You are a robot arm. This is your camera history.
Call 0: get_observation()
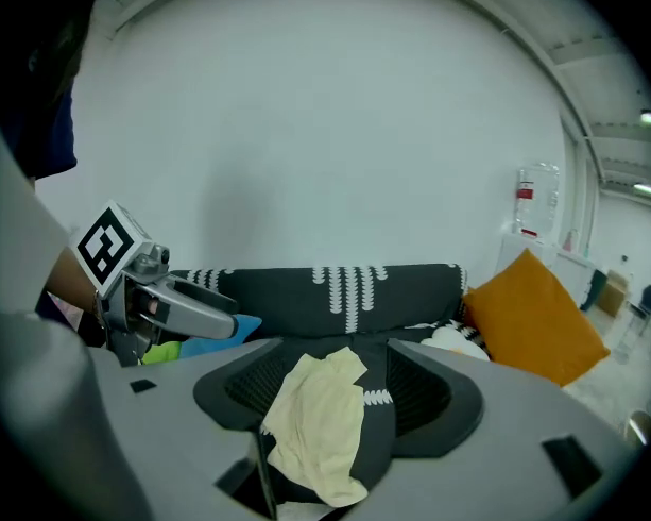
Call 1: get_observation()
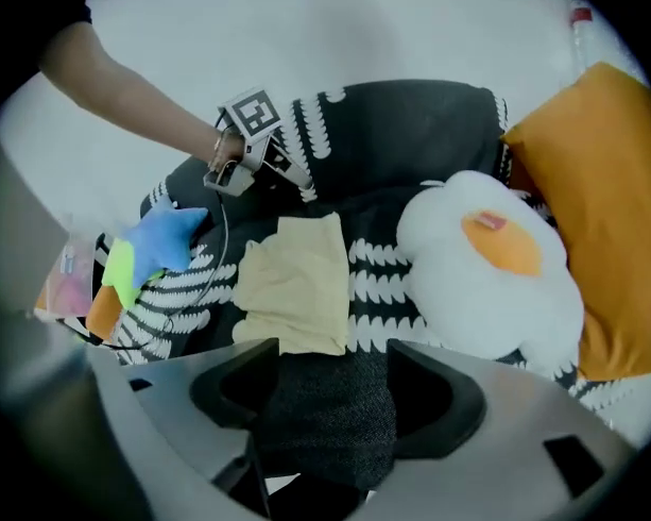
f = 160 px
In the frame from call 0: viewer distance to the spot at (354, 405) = 36 cm
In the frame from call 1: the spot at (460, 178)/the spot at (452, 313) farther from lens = The spot at (460, 178)
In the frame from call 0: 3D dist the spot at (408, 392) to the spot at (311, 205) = 63 cm
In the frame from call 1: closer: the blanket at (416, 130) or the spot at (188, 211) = The blanket at (416, 130)
